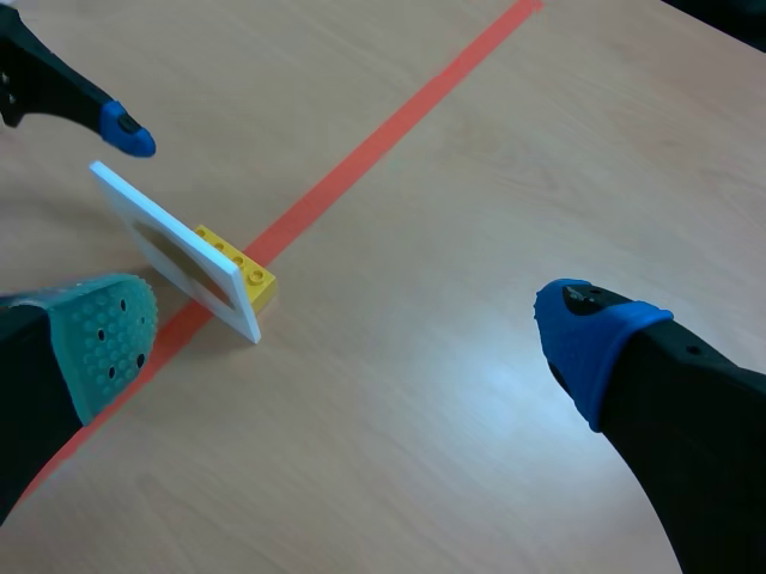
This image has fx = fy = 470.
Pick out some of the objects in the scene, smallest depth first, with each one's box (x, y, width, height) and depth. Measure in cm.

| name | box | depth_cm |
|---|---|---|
| white square panel | [91, 161, 169, 182] | 23.9 |
| yellow toy brick | [195, 225, 83, 90] | 28.8 |

